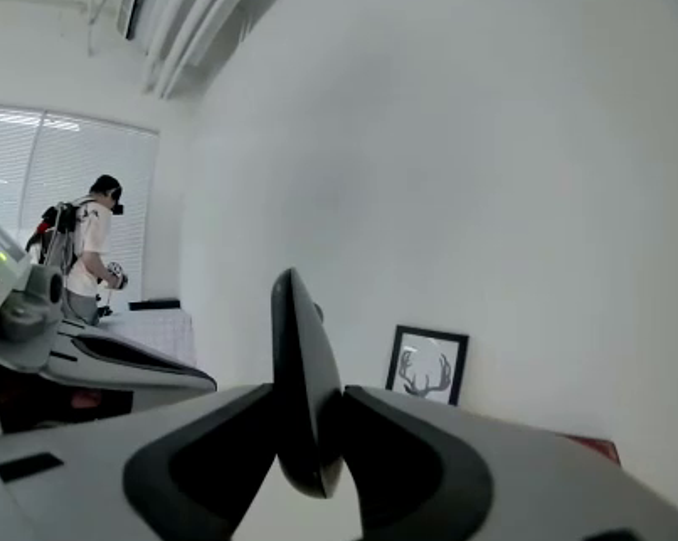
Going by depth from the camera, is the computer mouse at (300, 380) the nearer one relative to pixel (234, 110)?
Yes.
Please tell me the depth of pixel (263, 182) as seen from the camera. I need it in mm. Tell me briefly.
In camera coordinates, pixel (263, 182) has a depth of 939 mm.
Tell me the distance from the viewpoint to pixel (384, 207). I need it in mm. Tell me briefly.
Relative to the camera, pixel (384, 207) sits at a depth of 561 mm.
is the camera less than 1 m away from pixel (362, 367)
Yes.
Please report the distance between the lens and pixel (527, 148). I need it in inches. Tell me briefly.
Pixel (527, 148) has a depth from the camera of 14.1 in.
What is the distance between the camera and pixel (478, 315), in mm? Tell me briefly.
The range from the camera to pixel (478, 315) is 421 mm.
